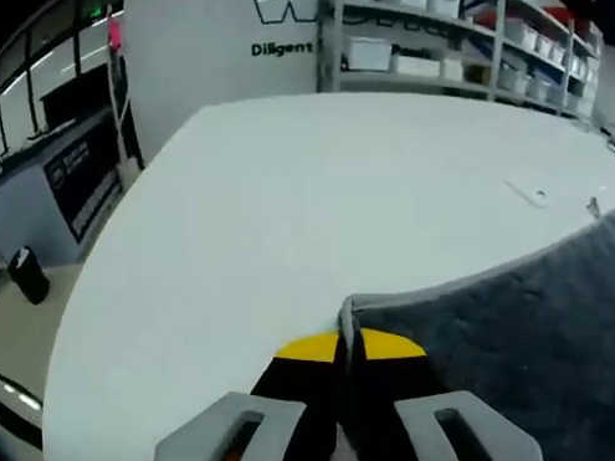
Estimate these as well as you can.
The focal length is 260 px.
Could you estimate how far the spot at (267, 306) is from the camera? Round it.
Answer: Approximately 0.15 m.
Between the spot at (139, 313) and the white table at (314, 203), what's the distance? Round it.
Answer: Approximately 0.16 m.
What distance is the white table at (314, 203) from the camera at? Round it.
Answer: Approximately 0.23 m.
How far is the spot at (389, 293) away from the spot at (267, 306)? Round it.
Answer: Approximately 0.07 m.
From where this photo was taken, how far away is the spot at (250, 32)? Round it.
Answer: Approximately 1.71 m.
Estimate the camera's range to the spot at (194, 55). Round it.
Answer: Approximately 1.71 m.
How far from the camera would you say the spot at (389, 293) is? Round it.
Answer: Approximately 0.13 m.
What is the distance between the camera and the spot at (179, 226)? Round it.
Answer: Approximately 0.21 m.
